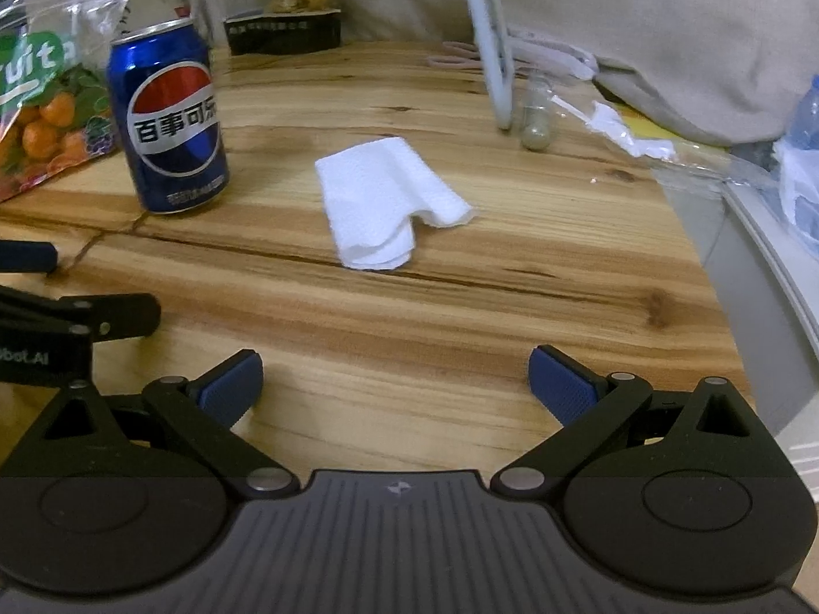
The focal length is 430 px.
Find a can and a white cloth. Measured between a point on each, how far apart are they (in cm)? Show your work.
Can: pixel (159, 79), depth ≈ 19.4 cm
White cloth: pixel (375, 183), depth ≈ 24.6 cm
Gap in the image plane ≈ 12.8 cm
Depth gap = 24.6 − 19.4 = 5.2 cm
Total distance = √(gap in the image plane² + depth gap²) = √(12.8² + 5.2²) = 13.8 cm
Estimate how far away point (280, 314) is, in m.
0.180
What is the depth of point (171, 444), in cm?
6.8
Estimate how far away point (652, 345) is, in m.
0.161
